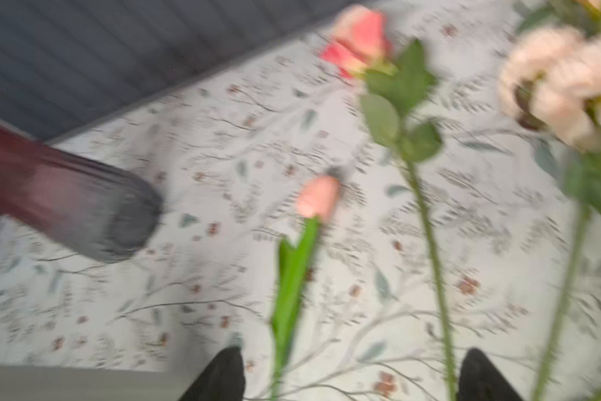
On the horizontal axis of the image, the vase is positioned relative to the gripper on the left.
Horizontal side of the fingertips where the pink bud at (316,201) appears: left
